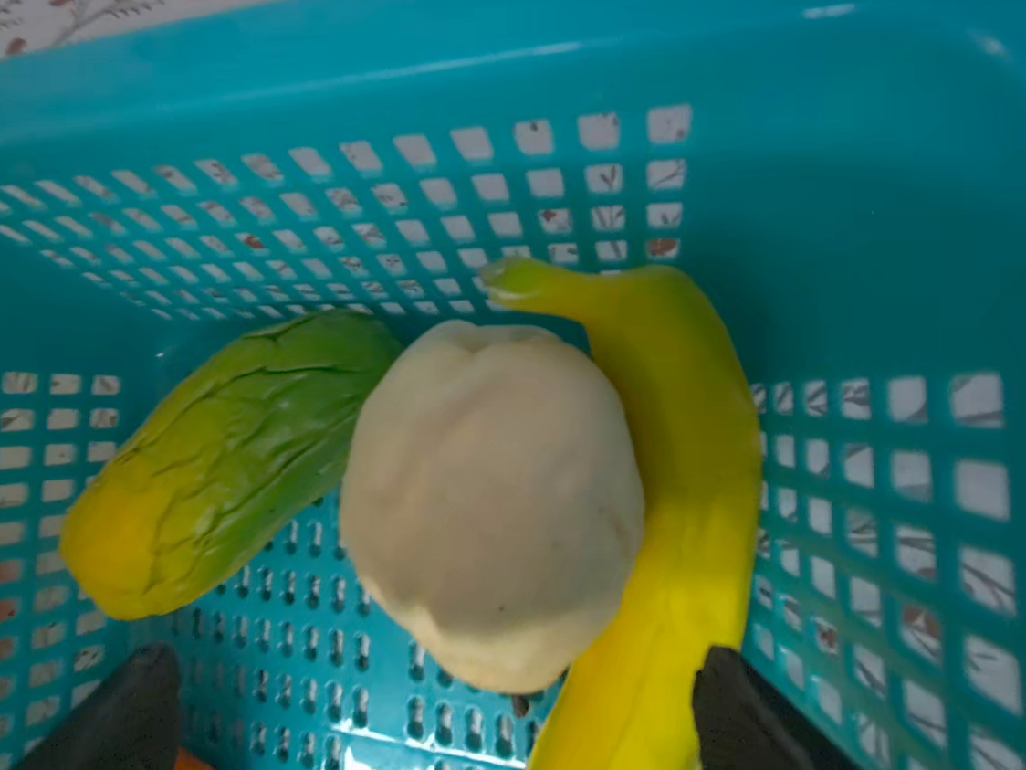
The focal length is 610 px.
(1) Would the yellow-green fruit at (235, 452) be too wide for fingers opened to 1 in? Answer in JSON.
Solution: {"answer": true}
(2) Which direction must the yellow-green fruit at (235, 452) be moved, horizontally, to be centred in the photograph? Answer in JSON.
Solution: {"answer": "right"}
